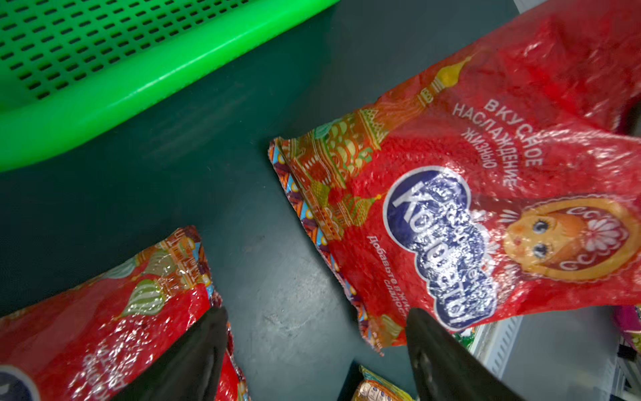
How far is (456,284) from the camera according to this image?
16.3 cm

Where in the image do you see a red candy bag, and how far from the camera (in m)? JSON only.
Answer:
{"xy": [486, 180], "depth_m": 0.139}

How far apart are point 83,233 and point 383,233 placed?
0.672 feet

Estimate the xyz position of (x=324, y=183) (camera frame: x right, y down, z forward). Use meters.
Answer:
(0.005, -0.009, 0.177)

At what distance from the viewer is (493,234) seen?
0.492ft

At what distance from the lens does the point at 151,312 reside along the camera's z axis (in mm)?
135

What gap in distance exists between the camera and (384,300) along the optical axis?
0.189 m

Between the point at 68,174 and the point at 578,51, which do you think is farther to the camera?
the point at 68,174

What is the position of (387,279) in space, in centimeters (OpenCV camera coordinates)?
(5.6, 6.3, 17.9)

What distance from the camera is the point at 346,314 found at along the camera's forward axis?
0.227 m

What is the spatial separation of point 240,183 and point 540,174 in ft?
0.668

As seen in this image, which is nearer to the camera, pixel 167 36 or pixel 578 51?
pixel 578 51

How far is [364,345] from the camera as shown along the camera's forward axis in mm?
234

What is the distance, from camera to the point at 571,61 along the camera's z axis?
4.41 inches

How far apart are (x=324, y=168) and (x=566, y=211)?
151 mm

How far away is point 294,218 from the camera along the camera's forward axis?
21.0cm

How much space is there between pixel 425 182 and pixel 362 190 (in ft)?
0.134

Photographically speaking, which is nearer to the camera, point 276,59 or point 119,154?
point 119,154
